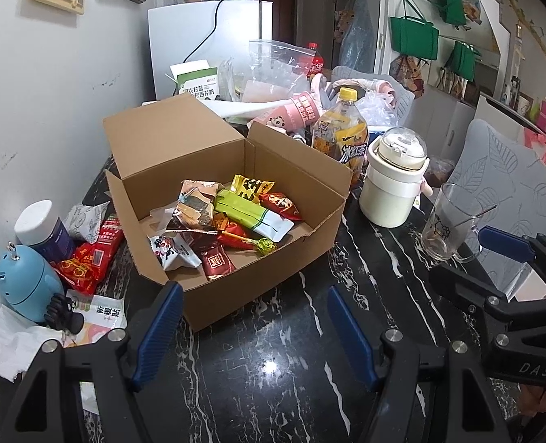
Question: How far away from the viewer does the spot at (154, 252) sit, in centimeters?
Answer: 30 cm.

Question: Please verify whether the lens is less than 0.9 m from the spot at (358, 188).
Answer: Yes.

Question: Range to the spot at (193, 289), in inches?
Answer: 8 in.

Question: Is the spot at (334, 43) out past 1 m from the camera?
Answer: Yes.

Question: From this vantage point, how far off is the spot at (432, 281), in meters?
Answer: 0.12 m.

